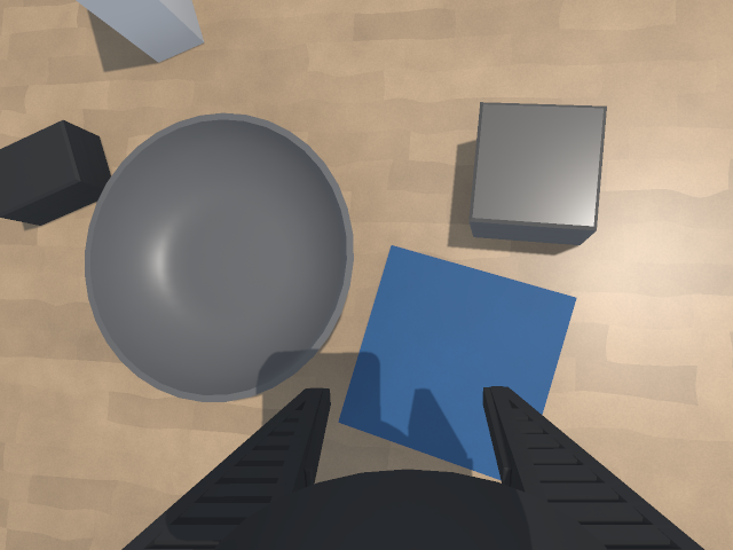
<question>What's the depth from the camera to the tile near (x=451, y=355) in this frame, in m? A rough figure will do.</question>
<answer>It's roughly 0.26 m from the lens.</answer>
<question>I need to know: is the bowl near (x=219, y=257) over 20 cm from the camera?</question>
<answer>yes</answer>
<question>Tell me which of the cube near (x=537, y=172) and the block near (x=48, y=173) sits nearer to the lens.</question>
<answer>Pretty sure it's the cube.</answer>
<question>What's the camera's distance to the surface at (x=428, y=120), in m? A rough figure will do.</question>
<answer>The surface at (x=428, y=120) sits about 0.27 m away.</answer>
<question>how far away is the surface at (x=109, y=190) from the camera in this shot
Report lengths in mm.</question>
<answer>Estimated at 271 mm.</answer>
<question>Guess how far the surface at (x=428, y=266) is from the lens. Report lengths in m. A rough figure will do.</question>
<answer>The surface at (x=428, y=266) sits about 0.26 m away.</answer>
